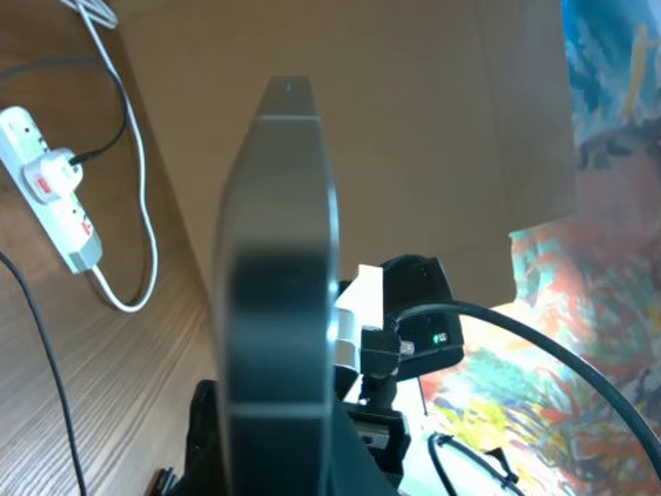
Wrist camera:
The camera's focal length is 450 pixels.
the socket @ [46, 186] z distance from camera: 45.9 centimeters.
measured depth of the spot at pixel [153, 200]: 79.0 centimeters.
depth at the spot at pixel [42, 425]: 43.4 centimeters.
the spot at pixel [625, 447] z distance from camera: 254.7 centimeters.
the spot at pixel [532, 444] camera depth: 256.0 centimeters.
the spot at pixel [362, 473] distance from lens: 6.9 centimeters.
